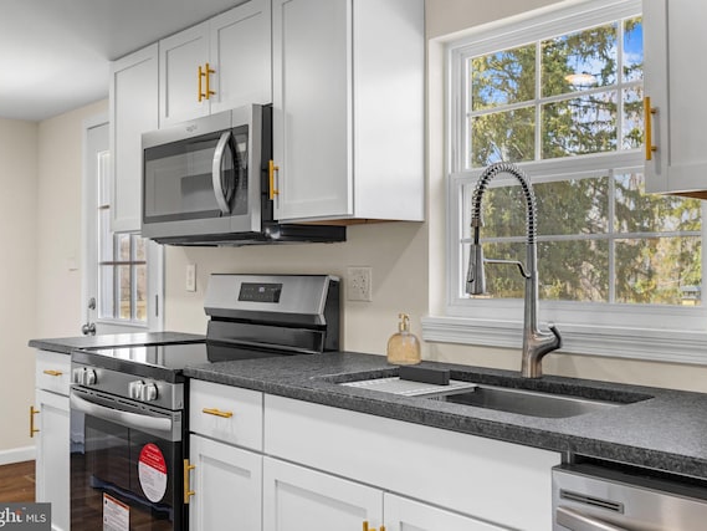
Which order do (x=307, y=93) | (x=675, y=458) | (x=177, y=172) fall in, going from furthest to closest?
(x=177, y=172)
(x=307, y=93)
(x=675, y=458)

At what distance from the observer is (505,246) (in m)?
2.36

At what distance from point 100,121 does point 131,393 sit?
2.44 m

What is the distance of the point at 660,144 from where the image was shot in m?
1.57

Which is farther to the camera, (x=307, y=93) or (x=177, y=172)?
(x=177, y=172)

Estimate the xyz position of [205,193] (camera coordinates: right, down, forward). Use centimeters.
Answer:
(-55, -27, 276)

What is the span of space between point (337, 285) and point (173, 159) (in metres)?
0.83

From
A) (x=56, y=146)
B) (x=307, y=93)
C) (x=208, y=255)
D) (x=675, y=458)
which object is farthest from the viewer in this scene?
(x=56, y=146)

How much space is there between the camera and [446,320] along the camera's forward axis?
7.74 ft

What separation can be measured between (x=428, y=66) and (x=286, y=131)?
517mm

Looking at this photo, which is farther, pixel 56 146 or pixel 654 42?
pixel 56 146

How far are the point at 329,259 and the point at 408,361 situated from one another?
648 millimetres

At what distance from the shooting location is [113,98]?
3450mm

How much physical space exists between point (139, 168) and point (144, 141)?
0.65ft

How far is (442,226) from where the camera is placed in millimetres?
2481

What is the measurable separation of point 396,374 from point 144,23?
5.83ft

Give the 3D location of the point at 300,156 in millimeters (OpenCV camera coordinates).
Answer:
(-175, -358, 2438)

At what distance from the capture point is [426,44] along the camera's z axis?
2.46m

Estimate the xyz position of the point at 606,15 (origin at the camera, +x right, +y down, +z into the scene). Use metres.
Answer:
(0.72, -0.71, 2.09)

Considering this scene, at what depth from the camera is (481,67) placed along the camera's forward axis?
245cm

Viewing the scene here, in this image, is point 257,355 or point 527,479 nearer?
point 527,479

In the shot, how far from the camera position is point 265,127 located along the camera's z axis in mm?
2553

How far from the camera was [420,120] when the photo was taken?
2.46 meters
